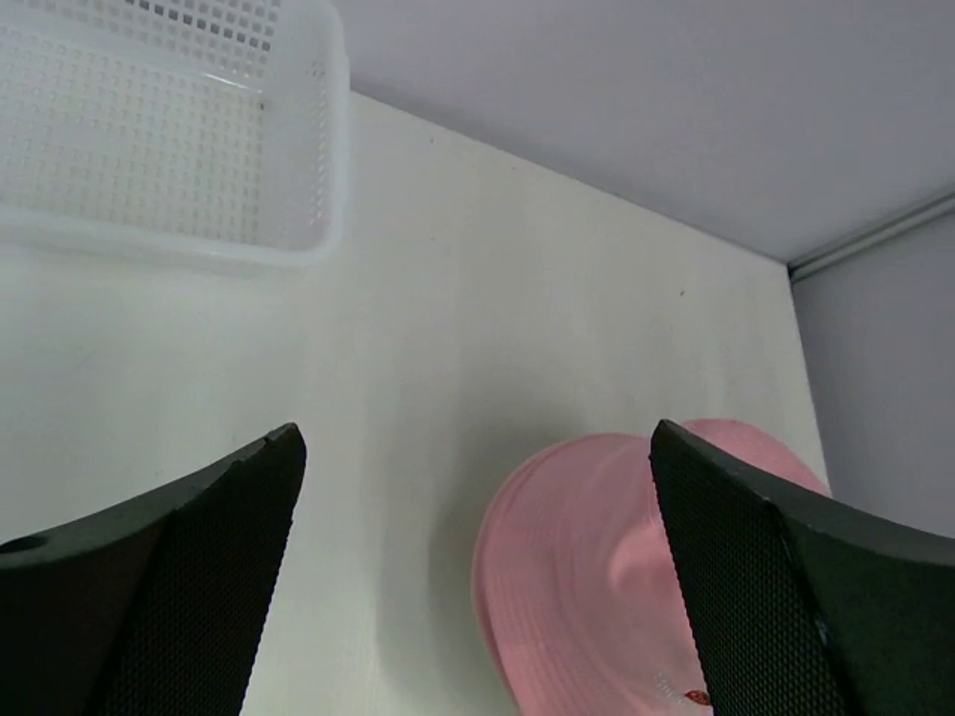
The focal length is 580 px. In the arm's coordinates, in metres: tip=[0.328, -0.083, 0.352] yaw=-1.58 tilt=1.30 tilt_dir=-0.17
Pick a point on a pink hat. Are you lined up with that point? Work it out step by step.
Pink hat: at (612, 575)
Going straight down, the gripper lands at: (253, 538)
Gap right in the image ≈ 0.173 m
Gap up in the image ≈ -0.029 m
Image right, in the arm's axes = (cos(yaw), sin(yaw)) = (cos(-1.58), sin(-1.58)) = (-0.009, -1.000)
Image up, in the arm's axes = (-sin(yaw), cos(yaw)) = (1.000, -0.009)
Move = gap right · image right + gap up · image up = 0.173 · (-0.009, -1.000) + (-0.029) · (1.000, -0.009) = (-0.031, -0.173) m
Target = tip + move = (0.328, -0.083) + (-0.031, -0.173) = (0.297, -0.256) m
Distance to move = √((-0.031)² + (-0.173)²) = 0.176 m
Lined up (within 0.02 m)? 0.176 ≥ 0.02, so no
